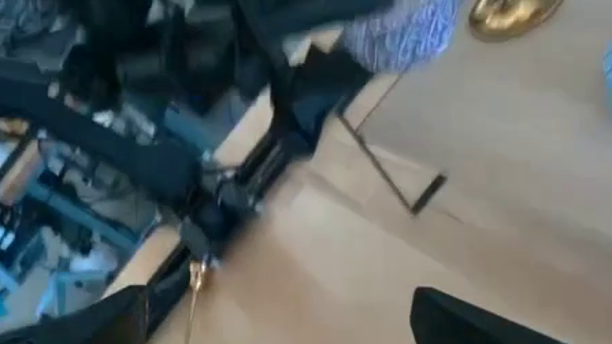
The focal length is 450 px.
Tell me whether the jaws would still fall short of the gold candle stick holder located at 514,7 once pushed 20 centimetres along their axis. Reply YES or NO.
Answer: YES.
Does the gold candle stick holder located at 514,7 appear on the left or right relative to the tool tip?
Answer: The gold candle stick holder located at 514,7? right.
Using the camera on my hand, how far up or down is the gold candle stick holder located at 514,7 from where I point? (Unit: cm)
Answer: A correction of 9.7 centimetres up.
